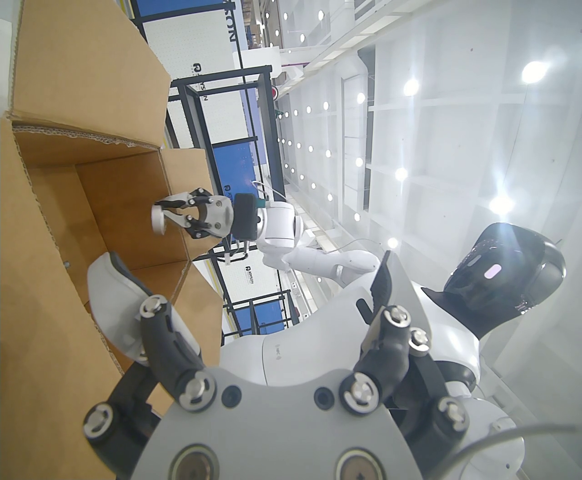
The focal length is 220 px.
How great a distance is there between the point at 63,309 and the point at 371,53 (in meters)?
7.486

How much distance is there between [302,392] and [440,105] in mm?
5726

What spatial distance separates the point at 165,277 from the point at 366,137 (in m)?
6.868

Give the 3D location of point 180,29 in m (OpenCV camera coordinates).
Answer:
(-1.019, -2.246, 2.103)

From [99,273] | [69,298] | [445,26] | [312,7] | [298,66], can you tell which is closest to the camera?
[99,273]

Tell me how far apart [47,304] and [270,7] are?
957.9cm

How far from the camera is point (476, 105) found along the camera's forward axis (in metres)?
3.523

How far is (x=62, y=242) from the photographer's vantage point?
0.313 m

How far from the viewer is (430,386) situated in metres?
0.070

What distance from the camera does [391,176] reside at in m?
5.436

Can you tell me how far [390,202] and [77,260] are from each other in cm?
639.6

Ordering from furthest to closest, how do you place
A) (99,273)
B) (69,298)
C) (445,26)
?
(445,26) → (69,298) → (99,273)

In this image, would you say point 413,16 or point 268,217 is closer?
point 268,217

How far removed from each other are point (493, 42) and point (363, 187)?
12.797 ft

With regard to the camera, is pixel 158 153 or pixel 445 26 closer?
pixel 158 153

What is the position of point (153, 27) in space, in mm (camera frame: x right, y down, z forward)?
(-1289, -2246, 2054)

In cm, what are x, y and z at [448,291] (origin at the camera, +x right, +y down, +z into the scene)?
(41.5, 11.4, 51.3)

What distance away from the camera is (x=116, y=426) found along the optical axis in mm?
62

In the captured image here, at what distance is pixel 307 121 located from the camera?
7772 mm

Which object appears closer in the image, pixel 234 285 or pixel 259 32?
pixel 234 285

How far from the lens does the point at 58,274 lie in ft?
0.434

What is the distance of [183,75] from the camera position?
2.298 metres

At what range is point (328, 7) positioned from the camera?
214.04 inches
